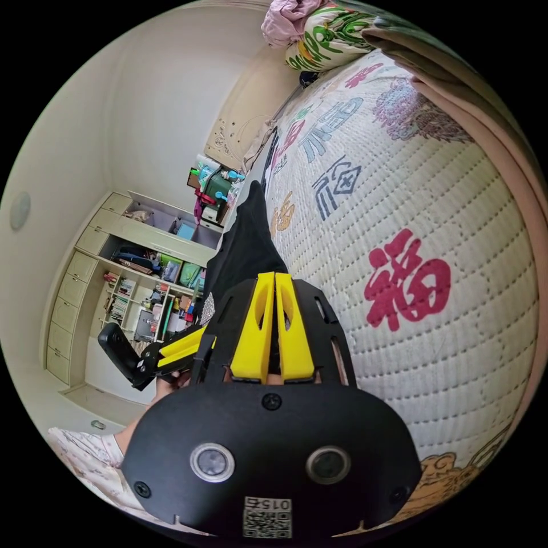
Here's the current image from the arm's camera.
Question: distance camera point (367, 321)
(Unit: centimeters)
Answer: ~11.3 centimeters

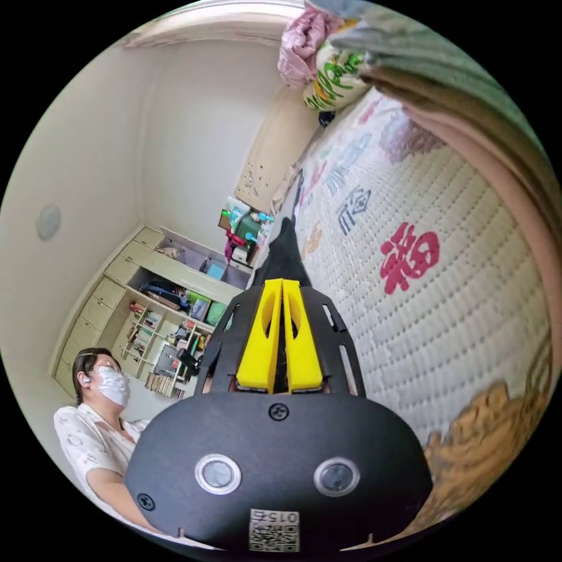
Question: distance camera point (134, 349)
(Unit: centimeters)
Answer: ~220.5 centimeters

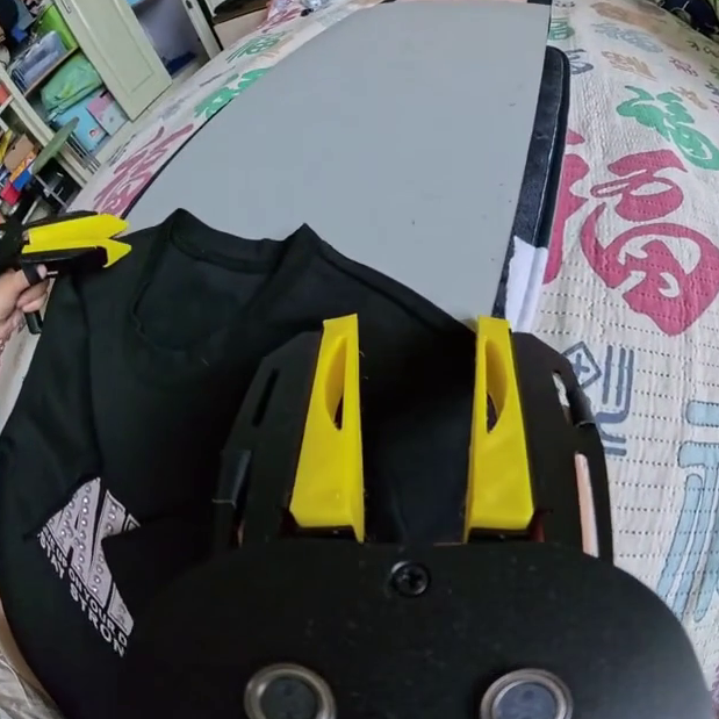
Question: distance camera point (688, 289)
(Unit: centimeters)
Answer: ~15.6 centimeters

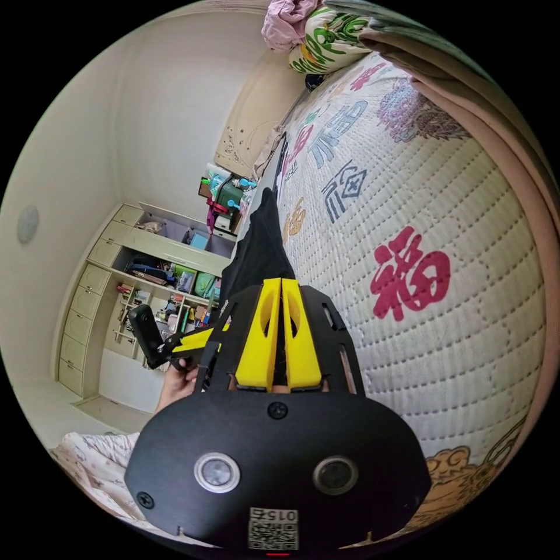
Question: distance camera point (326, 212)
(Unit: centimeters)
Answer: ~23.2 centimeters

